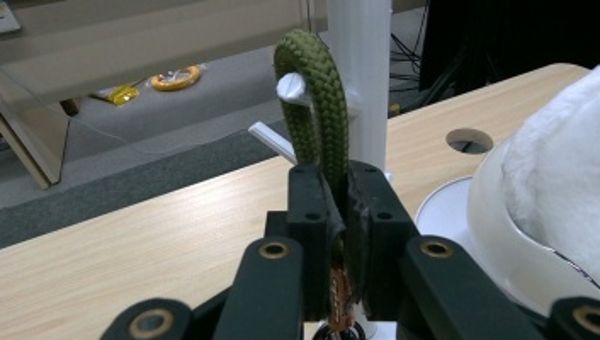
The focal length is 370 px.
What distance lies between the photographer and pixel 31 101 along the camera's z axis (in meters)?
1.279

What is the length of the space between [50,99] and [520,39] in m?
1.654

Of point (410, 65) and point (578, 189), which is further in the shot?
point (410, 65)

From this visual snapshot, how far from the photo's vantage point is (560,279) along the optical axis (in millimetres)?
190

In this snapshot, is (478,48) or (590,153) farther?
(478,48)

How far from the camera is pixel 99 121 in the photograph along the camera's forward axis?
1.840m

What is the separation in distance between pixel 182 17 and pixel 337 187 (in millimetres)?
1422

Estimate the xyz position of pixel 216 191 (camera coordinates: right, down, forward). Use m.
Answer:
(-0.087, 0.022, 0.386)

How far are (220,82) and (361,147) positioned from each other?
2070mm

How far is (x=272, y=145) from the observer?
16.9 centimetres

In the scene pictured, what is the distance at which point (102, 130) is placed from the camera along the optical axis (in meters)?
1.781

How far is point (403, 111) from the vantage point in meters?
1.644

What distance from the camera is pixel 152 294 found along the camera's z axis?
29.7cm

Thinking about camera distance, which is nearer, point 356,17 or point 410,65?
point 356,17

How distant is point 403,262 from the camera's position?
0.236ft

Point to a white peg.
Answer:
(293, 87)

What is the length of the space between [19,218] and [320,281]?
163.0 cm

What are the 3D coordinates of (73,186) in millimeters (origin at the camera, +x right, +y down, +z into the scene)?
(-895, 64, 1458)
